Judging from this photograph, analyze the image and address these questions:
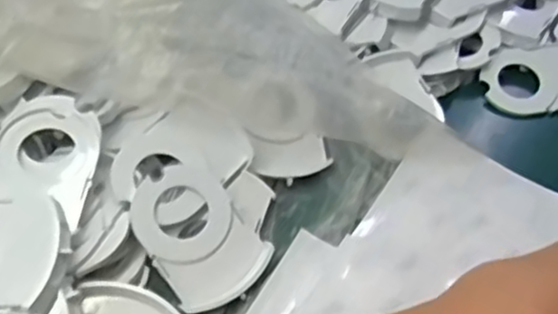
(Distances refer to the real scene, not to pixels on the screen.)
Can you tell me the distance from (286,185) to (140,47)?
4.60 inches

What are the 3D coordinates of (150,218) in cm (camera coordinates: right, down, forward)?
(-6.9, 3.3, 37.1)

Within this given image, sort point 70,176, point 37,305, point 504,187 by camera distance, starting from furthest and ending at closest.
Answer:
point 504,187 > point 70,176 > point 37,305

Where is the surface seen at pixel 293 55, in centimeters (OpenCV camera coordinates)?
(0.9, -6.2, 41.0)

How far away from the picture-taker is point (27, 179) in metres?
0.356

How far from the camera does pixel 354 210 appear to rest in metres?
0.399

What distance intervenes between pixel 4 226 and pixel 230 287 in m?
0.118

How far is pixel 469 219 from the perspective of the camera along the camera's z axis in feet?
1.287

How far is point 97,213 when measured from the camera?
36.9 centimetres

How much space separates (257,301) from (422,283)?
0.091 meters

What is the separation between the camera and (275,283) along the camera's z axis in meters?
0.376

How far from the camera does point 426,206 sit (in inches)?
15.60

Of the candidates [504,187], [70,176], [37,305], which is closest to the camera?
[37,305]

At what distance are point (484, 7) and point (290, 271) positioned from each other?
25.0cm

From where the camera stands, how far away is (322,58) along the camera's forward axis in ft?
1.369

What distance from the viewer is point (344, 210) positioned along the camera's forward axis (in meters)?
0.399

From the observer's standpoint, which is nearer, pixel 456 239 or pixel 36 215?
pixel 36 215

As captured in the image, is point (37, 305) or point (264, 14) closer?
point (37, 305)

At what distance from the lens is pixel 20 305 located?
32.3 centimetres

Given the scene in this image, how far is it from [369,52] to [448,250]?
148mm

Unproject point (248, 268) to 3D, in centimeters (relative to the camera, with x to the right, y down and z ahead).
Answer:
(-1.6, 6.1, 37.4)

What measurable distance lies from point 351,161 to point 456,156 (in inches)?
2.54

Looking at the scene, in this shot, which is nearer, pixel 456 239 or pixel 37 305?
pixel 37 305
